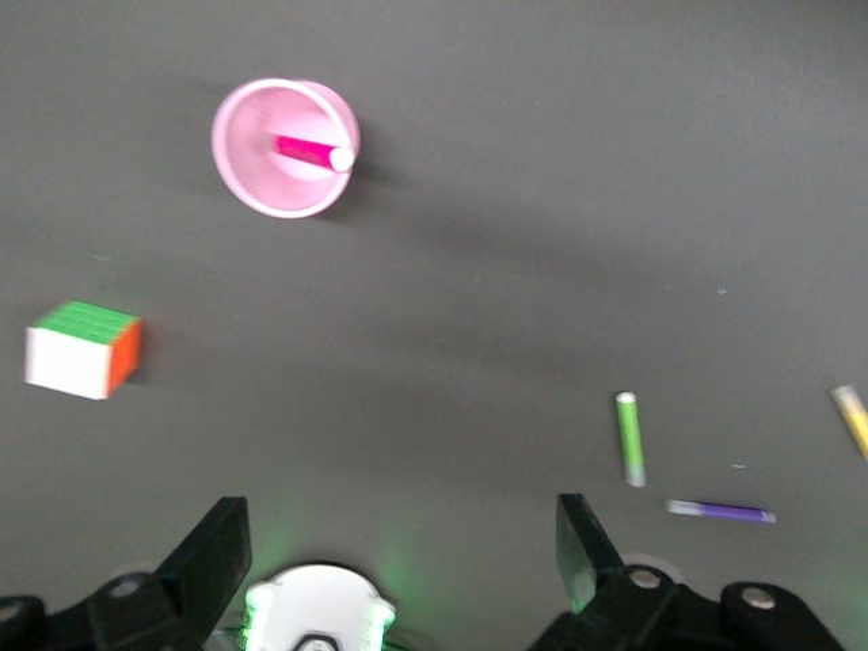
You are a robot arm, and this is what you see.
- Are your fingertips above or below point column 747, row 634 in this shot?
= above
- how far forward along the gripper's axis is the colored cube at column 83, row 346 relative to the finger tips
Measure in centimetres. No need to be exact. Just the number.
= 29
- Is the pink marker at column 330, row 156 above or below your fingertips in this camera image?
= above
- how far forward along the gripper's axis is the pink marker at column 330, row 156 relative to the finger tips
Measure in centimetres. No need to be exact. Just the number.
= 20
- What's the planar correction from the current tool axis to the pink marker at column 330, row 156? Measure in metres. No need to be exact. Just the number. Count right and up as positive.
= [-0.06, 0.16]
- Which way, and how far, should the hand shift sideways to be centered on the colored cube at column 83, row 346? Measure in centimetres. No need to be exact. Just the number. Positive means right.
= -30
